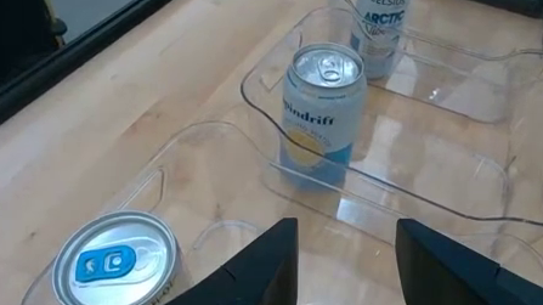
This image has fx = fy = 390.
Please tell me the depth of the spot at (541, 3) as seen from the camera. Measure in millimeters.
Answer:
565 millimeters from the camera.
What's the depth to the spot at (386, 201) in millimeters?
Answer:
The spot at (386, 201) sits about 362 millimeters away.
Could you check if the spot at (184, 264) is closer to the camera than 500 millimeters? (Y/N)
Answer:
Y
I'm trying to tell which is farther from the camera, the spot at (114, 288) or the spot at (46, 255).
Answer:
The spot at (46, 255) is the farther one.
Report the point-to-point distance between the spot at (184, 264) and the spot at (541, 3). Measure in millimeters.
Answer:
Approximately 652 millimeters.
What's the z-distance of the spot at (154, 111) from the camera in millimeters?
Answer:
I'd estimate 442 millimeters.
Report the depth value at the spot at (447, 195). Measure in millimeters.
Answer:
365 millimeters, roughly.
Please estimate how far the spot at (447, 195) lies from the spot at (154, 111). Measure in millimeters.
Answer:
Straight line: 316 millimeters.
